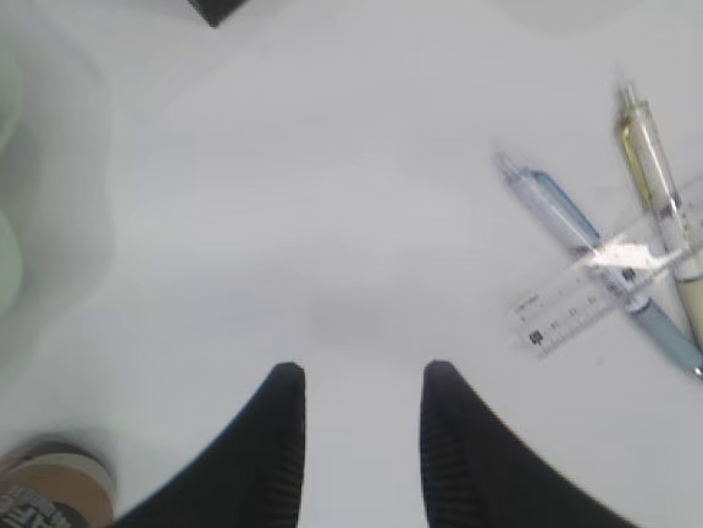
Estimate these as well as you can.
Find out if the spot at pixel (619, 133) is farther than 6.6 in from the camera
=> Yes
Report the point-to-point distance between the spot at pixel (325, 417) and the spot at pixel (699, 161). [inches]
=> 8.0 in
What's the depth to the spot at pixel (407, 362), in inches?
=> 10.7 in
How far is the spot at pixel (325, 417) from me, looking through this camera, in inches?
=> 10.7 in
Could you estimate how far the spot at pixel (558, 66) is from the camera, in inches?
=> 10.4 in
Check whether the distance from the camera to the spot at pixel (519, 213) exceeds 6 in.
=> Yes
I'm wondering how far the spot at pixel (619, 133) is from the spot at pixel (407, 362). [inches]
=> 5.5 in
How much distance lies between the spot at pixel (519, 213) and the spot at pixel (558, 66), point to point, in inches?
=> 2.6 in
